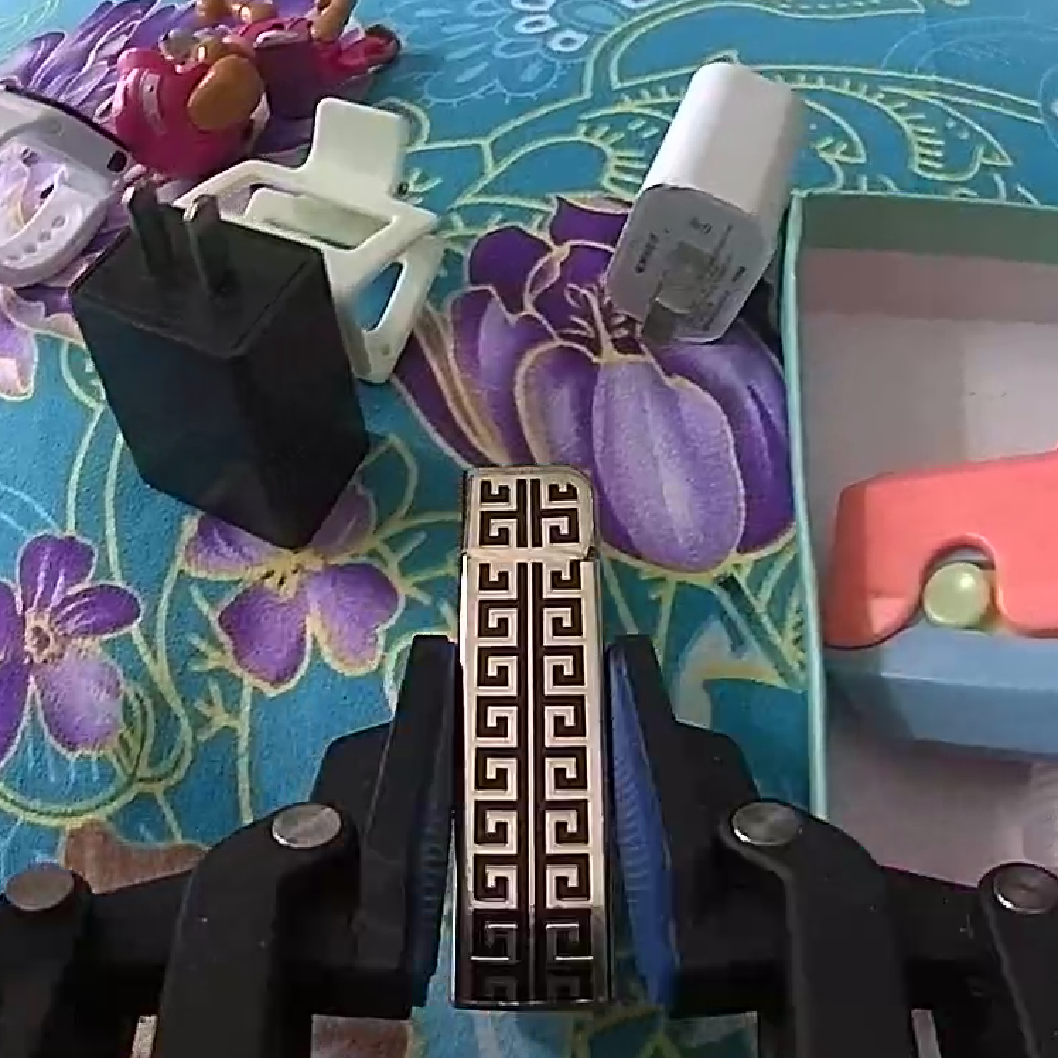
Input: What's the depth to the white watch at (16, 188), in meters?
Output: About 0.229 m from the camera.
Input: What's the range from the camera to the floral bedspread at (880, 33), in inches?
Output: Estimated at 9.1 in.
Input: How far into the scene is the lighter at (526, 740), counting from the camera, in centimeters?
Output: Estimated at 10.8 cm.
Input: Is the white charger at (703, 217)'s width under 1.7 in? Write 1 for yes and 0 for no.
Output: 1
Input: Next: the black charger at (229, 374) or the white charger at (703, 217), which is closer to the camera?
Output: The black charger is nearer the lens.
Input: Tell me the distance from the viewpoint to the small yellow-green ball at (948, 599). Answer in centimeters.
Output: 11.0 cm, roughly.
